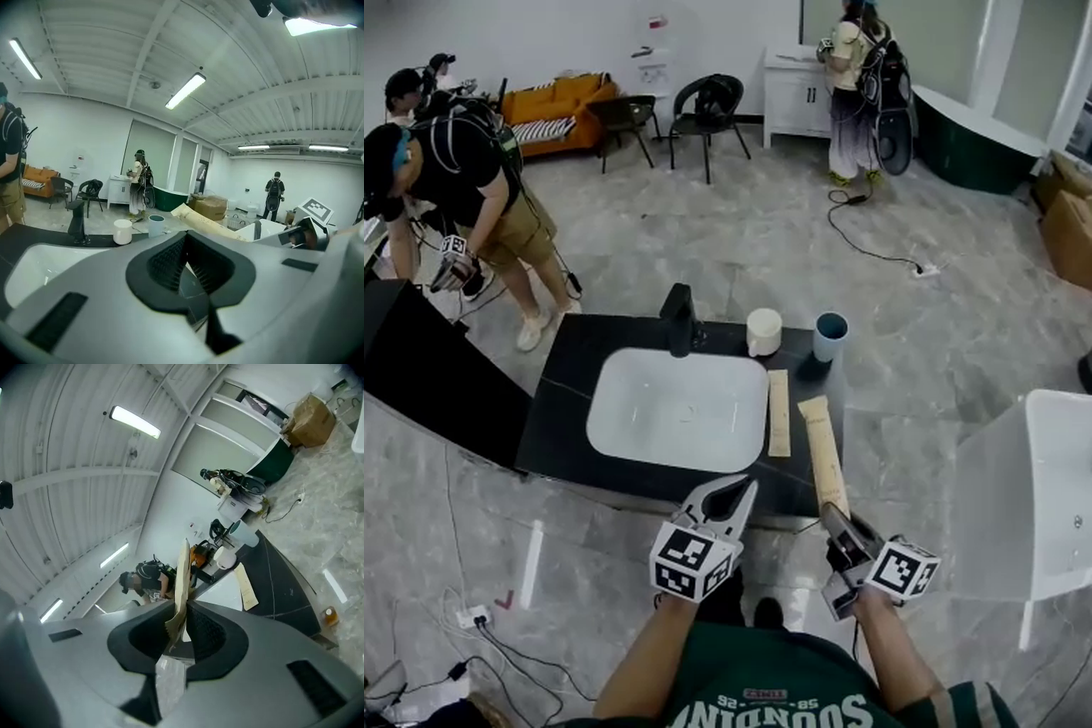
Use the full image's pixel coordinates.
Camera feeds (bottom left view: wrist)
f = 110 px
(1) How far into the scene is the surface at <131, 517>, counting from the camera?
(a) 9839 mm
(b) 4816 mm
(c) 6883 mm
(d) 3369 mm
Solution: d
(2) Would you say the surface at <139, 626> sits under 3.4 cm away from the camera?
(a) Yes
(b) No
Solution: b
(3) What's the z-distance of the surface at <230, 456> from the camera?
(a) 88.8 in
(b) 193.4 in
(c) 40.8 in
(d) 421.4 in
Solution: a
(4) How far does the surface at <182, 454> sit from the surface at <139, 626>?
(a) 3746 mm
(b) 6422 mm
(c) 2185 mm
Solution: a
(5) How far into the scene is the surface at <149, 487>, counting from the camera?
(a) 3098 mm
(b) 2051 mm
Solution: a
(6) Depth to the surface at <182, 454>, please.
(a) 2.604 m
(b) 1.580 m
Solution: a
